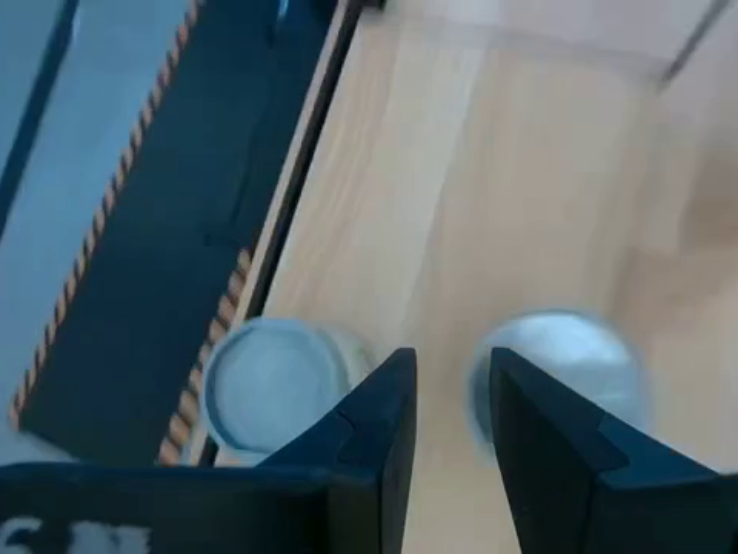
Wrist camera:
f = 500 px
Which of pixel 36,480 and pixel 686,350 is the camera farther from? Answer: pixel 686,350
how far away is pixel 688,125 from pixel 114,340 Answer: 138.4 cm
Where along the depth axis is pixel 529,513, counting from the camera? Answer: 7.8 cm
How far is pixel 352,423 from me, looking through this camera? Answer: 7.0 cm
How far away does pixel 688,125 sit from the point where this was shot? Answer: 31.9 cm
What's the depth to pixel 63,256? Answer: 146.1 cm
